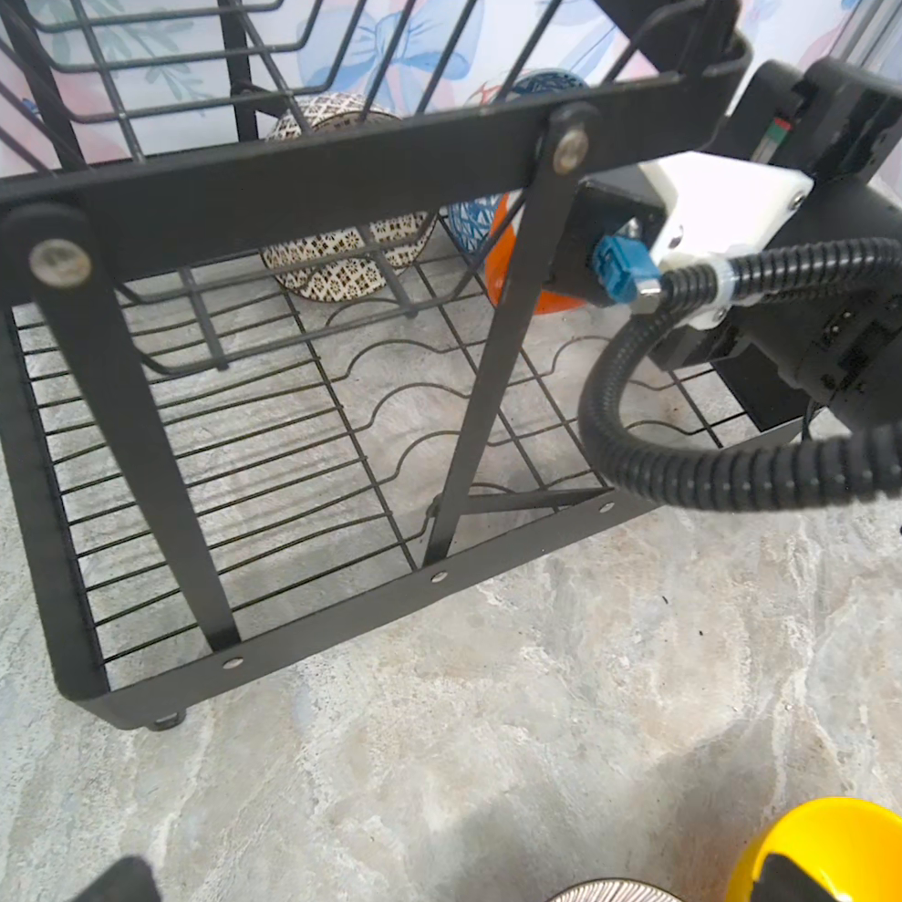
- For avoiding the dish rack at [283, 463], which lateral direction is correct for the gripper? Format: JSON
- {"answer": "right"}
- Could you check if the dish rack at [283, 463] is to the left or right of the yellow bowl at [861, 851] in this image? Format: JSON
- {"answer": "left"}
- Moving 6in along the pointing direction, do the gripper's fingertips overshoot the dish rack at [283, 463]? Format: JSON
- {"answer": false}
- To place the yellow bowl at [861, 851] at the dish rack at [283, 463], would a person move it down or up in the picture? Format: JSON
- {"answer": "up"}
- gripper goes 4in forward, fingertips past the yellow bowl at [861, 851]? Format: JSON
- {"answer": false}
